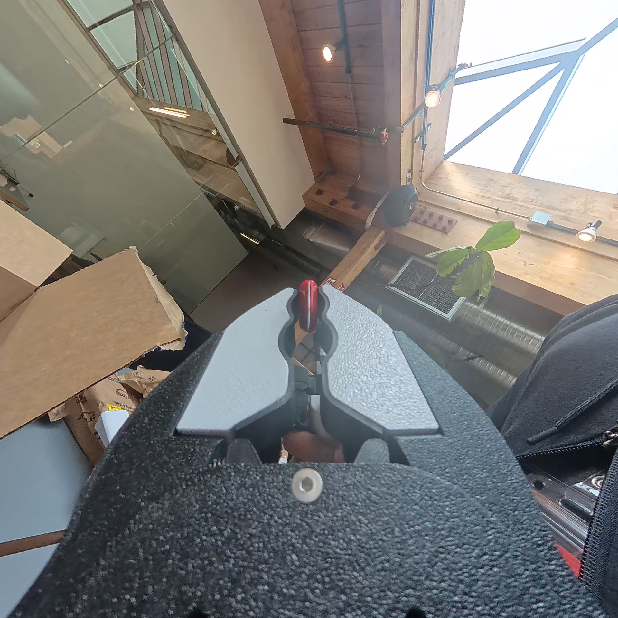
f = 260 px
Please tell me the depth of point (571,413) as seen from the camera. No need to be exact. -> about 0.2 m
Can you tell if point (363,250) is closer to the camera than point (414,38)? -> no
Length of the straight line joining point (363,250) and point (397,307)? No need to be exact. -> about 1.0 m
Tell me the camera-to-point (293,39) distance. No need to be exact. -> about 2.4 m
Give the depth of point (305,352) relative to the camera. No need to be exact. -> about 3.2 m
